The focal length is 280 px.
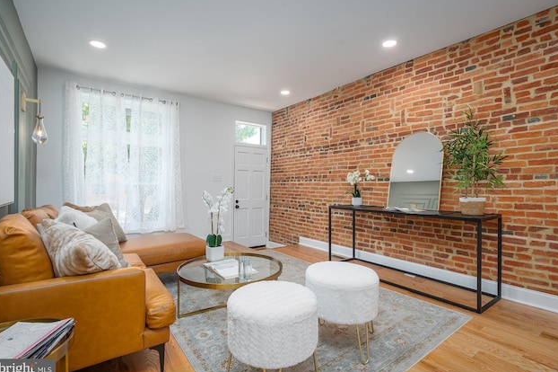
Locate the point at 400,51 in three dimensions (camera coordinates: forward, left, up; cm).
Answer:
(332, -144, 159)

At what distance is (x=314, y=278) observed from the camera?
1.96 m

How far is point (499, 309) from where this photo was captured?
2555mm

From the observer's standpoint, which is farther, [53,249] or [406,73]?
[406,73]

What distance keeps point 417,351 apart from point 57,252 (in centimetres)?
233

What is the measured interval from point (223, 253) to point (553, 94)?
3366mm

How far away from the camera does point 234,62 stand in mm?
3622

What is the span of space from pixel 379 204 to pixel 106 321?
11.1 ft

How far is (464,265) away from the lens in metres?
3.07

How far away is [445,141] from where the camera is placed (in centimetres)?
325

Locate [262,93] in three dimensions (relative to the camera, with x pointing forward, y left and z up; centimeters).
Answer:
(480, 28, 157)

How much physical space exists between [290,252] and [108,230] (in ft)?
9.77

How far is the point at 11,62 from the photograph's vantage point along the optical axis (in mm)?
2390

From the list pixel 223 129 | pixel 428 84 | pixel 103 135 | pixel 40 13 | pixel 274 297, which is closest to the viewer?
pixel 274 297

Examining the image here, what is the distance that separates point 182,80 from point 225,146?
147cm

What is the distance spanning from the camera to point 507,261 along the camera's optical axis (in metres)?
2.78

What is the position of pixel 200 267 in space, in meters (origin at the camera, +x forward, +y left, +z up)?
(2.53, 0.71, -0.73)

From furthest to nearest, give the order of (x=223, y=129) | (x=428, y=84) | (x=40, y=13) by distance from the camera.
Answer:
(x=223, y=129) → (x=428, y=84) → (x=40, y=13)

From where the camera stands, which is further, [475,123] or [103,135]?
[103,135]

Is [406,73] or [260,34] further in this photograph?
[406,73]

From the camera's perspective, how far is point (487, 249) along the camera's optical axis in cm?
291

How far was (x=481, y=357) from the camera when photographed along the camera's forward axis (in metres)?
1.86

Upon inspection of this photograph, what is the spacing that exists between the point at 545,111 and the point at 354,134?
2165 millimetres
